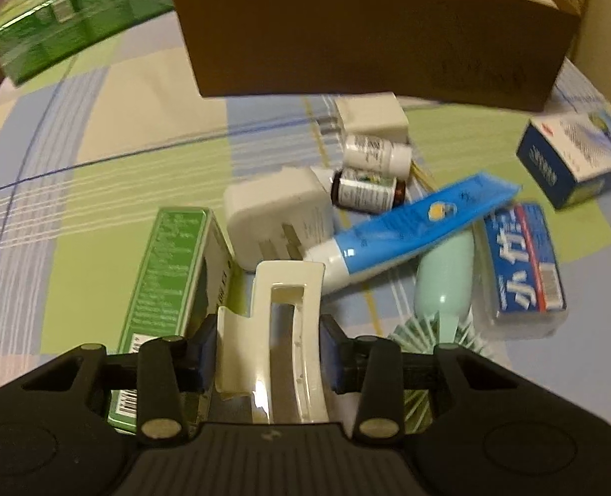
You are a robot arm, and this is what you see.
| lens-to-surface at (251, 162) distance (mm) | 276 |
| farther one between the surface at (201, 482) and the surface at (480, 137) | surface at (480, 137) |
| camera range gap the surface at (502, 67) over the surface at (132, 312) (mm) | 110 |
| depth of the surface at (140, 462) (mm) | 49 |
| the surface at (4, 362) distance to camera (mm) | 191 |
| point-to-point distance the surface at (502, 67)–the surface at (132, 312) (mm) | 332 |
| point-to-point distance the surface at (480, 137)–the surface at (201, 482) (mm) | 318 |
